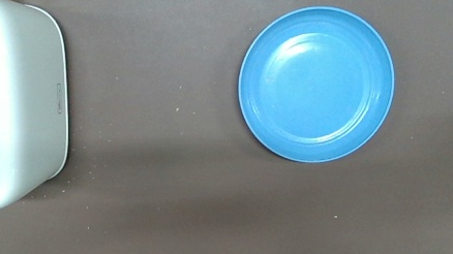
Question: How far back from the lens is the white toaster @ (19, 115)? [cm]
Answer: That's 39.7 centimetres.

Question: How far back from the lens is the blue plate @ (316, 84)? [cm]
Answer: That's 52.8 centimetres.

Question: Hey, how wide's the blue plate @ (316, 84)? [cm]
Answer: Maybe 20.1 centimetres.

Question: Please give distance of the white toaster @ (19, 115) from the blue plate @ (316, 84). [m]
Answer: About 0.366 metres.

